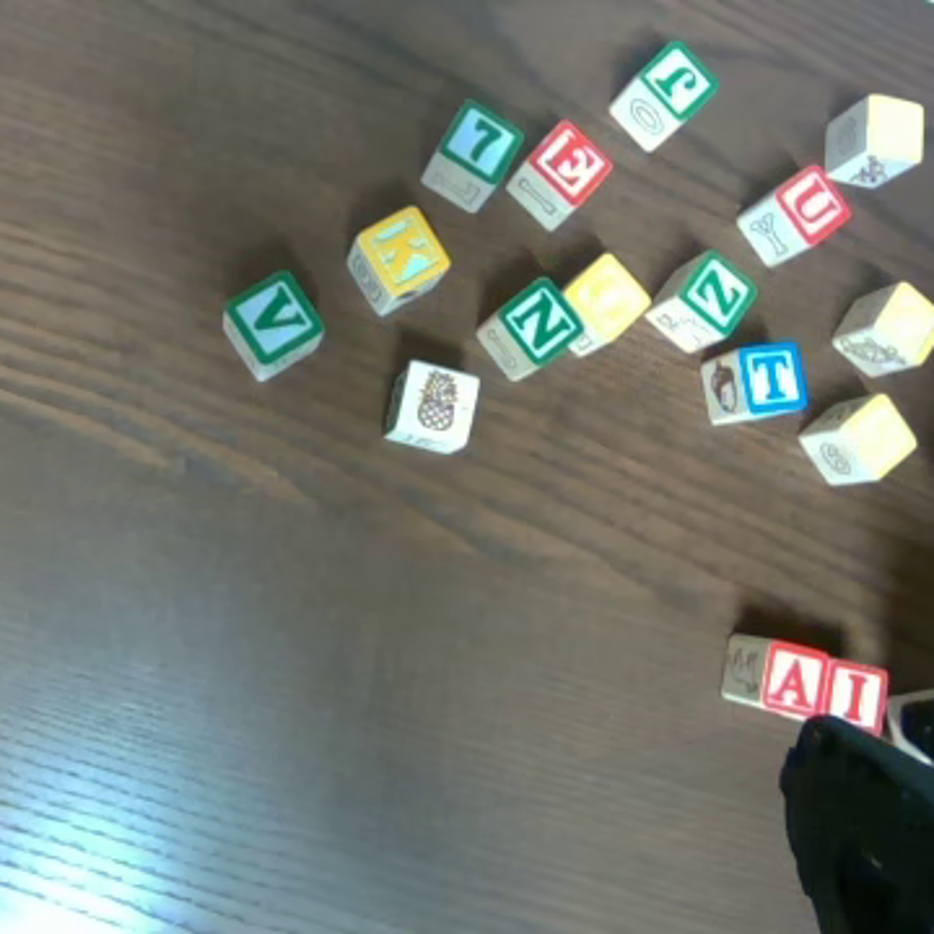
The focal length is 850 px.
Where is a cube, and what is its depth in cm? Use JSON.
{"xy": [875, 133], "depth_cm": 39.6}
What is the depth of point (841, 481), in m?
0.396
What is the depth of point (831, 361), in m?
0.413
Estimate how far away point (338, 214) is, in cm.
37.7
